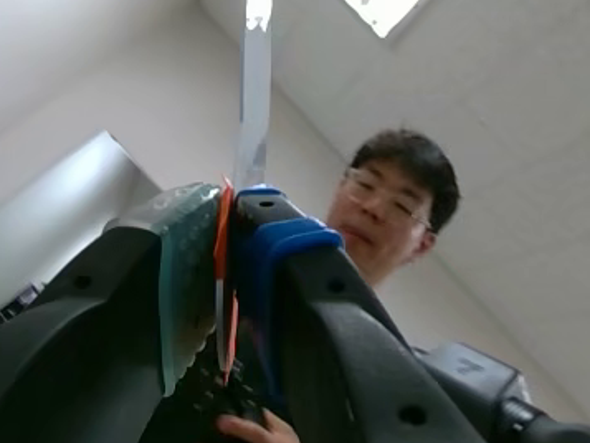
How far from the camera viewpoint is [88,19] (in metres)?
2.12

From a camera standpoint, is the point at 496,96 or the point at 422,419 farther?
the point at 496,96

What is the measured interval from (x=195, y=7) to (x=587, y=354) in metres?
2.14

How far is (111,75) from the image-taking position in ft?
8.38

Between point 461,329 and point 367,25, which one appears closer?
point 367,25

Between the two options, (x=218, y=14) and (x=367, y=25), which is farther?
(x=218, y=14)

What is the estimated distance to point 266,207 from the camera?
0.12 metres

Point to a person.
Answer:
(387,215)

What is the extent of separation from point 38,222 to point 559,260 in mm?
2059

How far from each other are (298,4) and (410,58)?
1.524 ft

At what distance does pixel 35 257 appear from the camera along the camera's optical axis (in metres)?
2.78

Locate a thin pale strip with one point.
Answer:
[255, 48]

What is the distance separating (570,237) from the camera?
6.987ft

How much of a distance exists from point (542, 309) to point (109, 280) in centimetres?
271.5

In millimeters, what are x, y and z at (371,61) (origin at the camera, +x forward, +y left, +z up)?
(2171, -256, 540)

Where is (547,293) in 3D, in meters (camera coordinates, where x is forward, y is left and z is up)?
(2.469, -0.958, -0.271)

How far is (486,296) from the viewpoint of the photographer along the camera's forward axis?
2818 mm

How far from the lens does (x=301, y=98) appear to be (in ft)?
8.72

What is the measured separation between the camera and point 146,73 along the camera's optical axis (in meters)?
2.60
